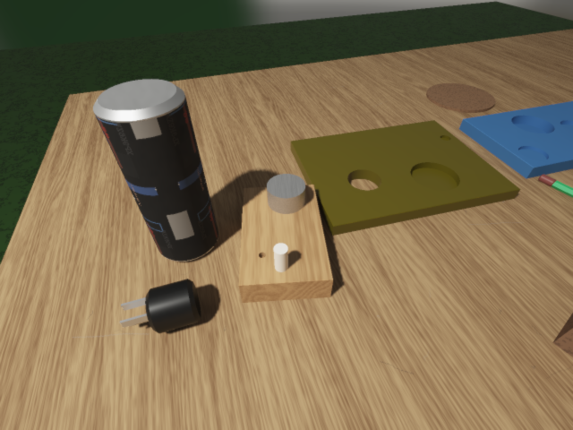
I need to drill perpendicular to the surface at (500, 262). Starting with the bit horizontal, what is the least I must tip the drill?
90°.

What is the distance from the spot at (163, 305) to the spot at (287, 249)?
8.9 centimeters.

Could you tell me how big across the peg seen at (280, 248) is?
1.0 centimeters.

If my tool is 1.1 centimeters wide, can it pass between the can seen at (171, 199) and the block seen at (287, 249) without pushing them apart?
Yes.

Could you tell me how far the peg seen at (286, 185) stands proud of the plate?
1.8 centimeters.

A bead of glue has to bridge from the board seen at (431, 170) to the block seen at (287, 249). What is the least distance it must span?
0.3 centimeters.

